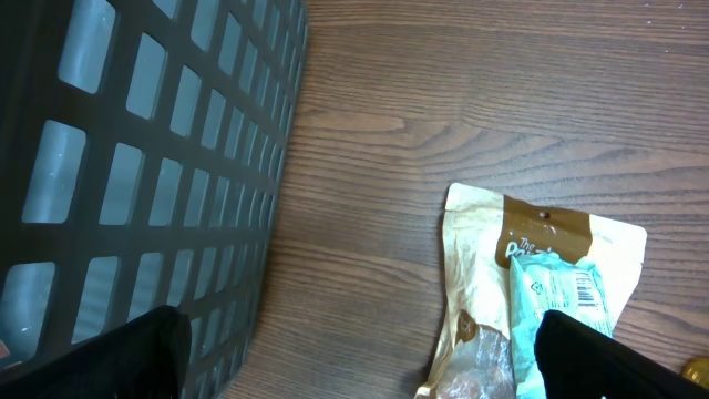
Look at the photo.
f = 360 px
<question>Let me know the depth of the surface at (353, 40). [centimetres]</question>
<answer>33.3cm, roughly.</answer>
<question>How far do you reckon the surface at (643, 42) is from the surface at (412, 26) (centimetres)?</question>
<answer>Looks like 19.0cm.</answer>
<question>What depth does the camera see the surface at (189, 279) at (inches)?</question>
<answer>The depth is 6.6in.</answer>
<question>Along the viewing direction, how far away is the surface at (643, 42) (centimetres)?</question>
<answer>The depth is 29.4cm.</answer>
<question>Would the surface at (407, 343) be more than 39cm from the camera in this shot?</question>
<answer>no</answer>
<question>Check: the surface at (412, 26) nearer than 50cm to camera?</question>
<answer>yes</answer>
